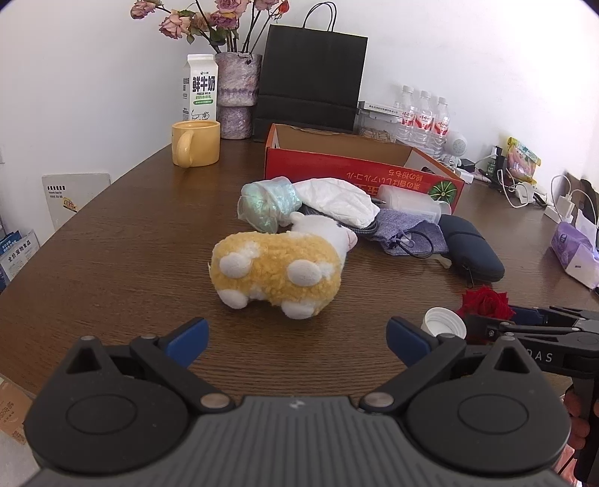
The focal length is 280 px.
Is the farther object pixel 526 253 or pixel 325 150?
pixel 325 150

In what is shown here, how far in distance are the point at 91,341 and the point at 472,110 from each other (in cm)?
105.4

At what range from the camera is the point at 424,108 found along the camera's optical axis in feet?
2.317

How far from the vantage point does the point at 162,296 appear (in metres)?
0.217

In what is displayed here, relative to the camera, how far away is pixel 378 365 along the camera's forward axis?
188 mm

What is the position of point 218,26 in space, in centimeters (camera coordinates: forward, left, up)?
(46.9, 18.2, 51.2)

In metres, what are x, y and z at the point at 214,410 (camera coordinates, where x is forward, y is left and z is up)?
(0.056, 0.020, -0.038)

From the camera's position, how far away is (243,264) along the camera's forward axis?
0.195 metres

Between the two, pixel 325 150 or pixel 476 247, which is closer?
pixel 476 247

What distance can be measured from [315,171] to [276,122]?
0.367 metres

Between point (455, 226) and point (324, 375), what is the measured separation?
28.8 centimetres

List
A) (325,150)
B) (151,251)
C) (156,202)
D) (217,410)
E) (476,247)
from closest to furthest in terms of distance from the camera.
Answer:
(217,410) → (151,251) → (476,247) → (156,202) → (325,150)

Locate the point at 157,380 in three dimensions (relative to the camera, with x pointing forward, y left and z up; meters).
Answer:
(0.070, 0.042, -0.039)

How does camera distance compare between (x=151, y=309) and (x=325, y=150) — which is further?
(x=325, y=150)

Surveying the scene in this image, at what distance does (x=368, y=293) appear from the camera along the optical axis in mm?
254

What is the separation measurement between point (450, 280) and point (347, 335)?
161mm

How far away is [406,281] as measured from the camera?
0.276 m

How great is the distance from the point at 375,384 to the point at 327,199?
21.6cm

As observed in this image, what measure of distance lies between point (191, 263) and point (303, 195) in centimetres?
15.2

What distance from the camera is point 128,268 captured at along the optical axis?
23.8 cm

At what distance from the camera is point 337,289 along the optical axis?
0.210 meters

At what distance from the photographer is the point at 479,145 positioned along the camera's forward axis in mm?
787

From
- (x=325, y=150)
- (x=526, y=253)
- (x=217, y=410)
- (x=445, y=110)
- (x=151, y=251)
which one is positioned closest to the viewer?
(x=217, y=410)
